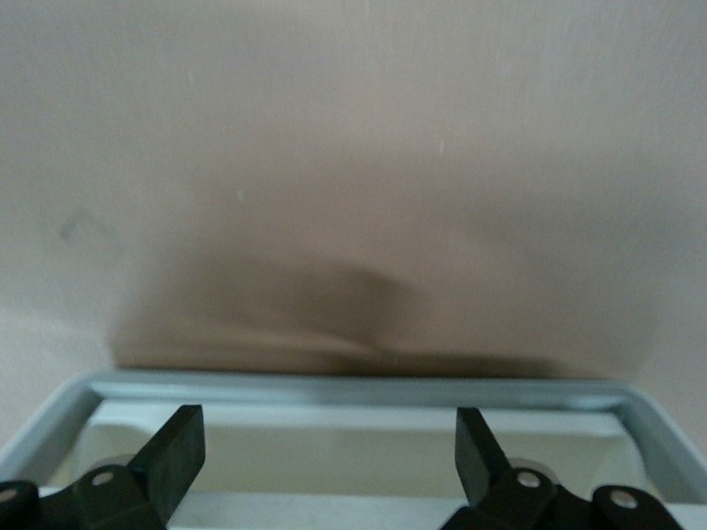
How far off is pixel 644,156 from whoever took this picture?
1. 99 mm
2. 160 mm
2. 160 mm
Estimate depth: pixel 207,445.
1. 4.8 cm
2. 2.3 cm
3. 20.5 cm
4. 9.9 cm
3. 20.5 cm
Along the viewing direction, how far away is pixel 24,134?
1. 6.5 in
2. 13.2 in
1. 6.5 in
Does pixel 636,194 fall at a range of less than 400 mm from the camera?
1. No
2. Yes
2. Yes
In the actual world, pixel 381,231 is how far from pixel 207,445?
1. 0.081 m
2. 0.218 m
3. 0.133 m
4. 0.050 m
3. 0.133 m
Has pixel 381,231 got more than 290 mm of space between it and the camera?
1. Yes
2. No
2. No
